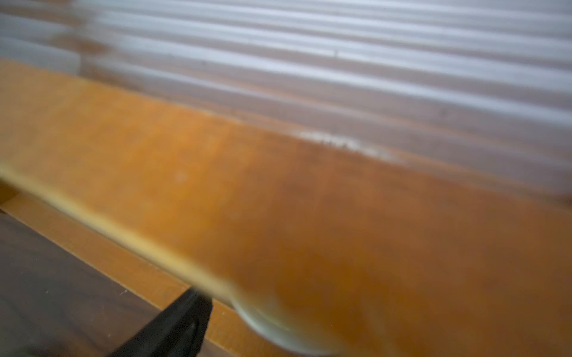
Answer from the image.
### Please report the distance between the lens and point <167, 300>.
(A) 16 cm (B) 10 cm
(A)

### Tell me the distance between point <142, 300> and point <95, 311>.
(A) 7 cm (B) 4 cm
(B)

### Point <184, 310> and point <95, 311>: which of them is farther from the lens?
(A) point <184, 310> (B) point <95, 311>
(B)

